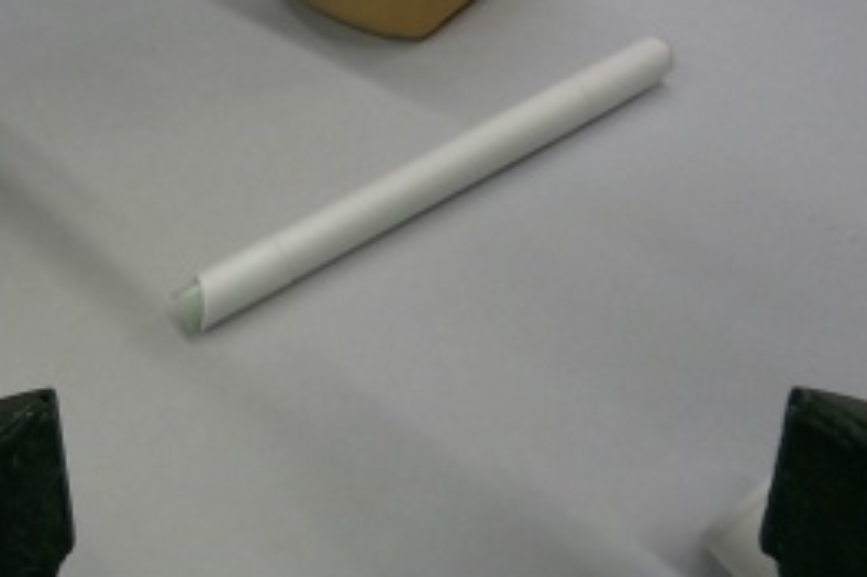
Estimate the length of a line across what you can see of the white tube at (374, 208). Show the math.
Real size ≈ 14.5 cm
Opposite edges: (178, 315), (668, 49)
Size in the image = sqrt((668 - 178)^2 + (315 - 49)^2) = 558 px
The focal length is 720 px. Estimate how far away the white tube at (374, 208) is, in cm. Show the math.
Depth = focal length * real size / size in the image = 720 * 14.5 / 558 = 18.7 cm
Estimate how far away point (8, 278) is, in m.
0.195
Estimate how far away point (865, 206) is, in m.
0.167
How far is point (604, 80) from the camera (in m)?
0.186
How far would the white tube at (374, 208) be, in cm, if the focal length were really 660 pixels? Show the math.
Depth = focal length * real size / size in the image = 660 * 14.5 / 558 = 17.2 cm
